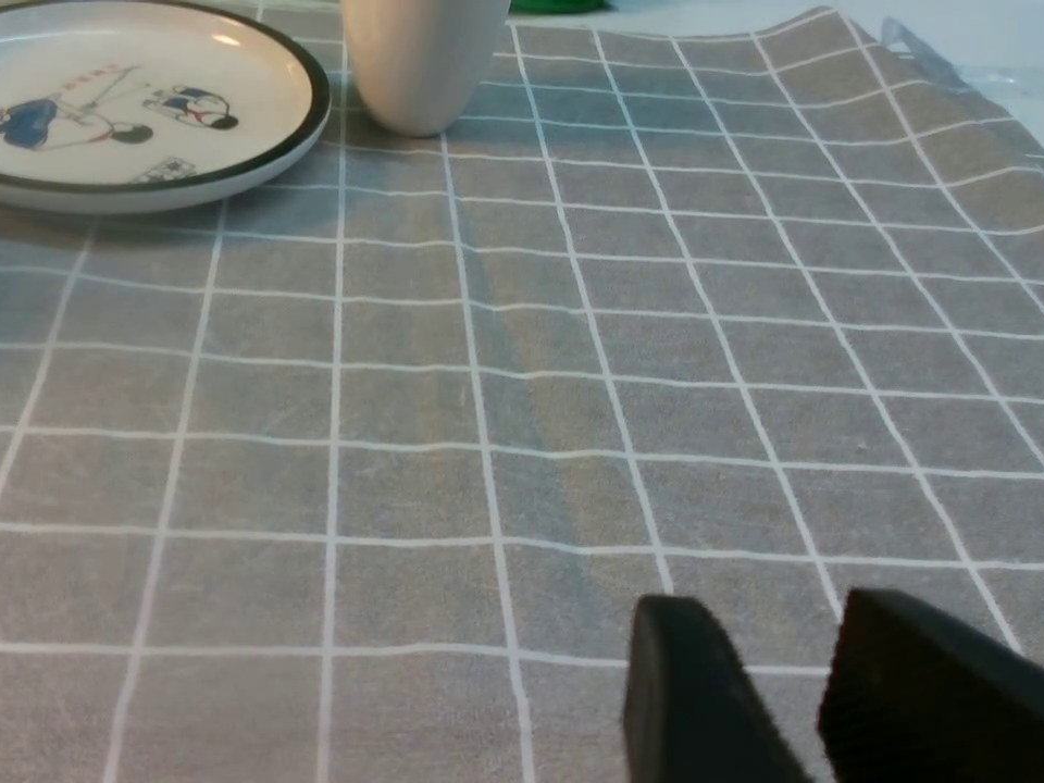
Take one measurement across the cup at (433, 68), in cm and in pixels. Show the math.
True size ≈ 6.2 cm
Endpoints: (351, 68), (487, 68)
Size in the image = 487 − 351 = 136 px
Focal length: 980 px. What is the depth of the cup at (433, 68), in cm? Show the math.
Distance from the camera = focal length × true size ÷ size in the image = 980 × 6.2 ÷ 136 = 44.7 cm
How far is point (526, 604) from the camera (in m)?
0.275
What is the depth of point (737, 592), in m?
0.286
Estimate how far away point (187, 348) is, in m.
0.340
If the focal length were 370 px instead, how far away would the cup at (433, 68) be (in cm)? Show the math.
Distance from the camera = focal length × true size ÷ size in the image = 370 × 6.2 ÷ 136 = 16.9 cm
